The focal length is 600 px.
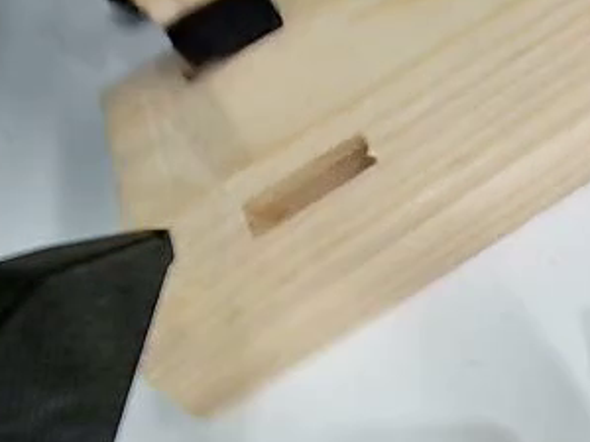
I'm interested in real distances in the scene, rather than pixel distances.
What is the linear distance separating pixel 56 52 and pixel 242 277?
0.250 metres

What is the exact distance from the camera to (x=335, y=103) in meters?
0.167

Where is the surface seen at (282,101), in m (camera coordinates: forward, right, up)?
(0.179, -0.003, 0.035)

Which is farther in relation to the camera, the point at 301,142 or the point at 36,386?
the point at 301,142

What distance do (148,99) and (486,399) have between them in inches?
6.04

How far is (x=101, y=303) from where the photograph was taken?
0.275 feet

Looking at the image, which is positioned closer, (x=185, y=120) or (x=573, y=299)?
(x=573, y=299)

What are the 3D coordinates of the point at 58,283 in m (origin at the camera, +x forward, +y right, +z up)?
(0.075, -0.027, -0.007)

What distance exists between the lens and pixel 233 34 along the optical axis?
0.659ft

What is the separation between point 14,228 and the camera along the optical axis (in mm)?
247

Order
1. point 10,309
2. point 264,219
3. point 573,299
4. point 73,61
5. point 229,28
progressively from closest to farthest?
1. point 10,309
2. point 573,299
3. point 264,219
4. point 229,28
5. point 73,61

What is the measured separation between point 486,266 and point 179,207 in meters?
0.083

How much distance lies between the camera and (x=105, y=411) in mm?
85

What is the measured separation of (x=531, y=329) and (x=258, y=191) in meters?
0.076

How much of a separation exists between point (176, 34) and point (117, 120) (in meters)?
0.039

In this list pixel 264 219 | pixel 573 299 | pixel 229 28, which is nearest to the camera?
pixel 573 299

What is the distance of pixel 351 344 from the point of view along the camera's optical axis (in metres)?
0.145

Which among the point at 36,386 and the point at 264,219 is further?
the point at 264,219

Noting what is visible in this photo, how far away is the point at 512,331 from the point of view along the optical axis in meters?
0.127

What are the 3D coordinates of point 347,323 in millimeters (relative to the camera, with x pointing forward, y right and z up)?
(144, 13, -25)

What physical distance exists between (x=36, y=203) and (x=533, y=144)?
0.198m

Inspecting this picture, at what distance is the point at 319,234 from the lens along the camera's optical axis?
0.139 m

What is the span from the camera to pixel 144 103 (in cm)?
21.7
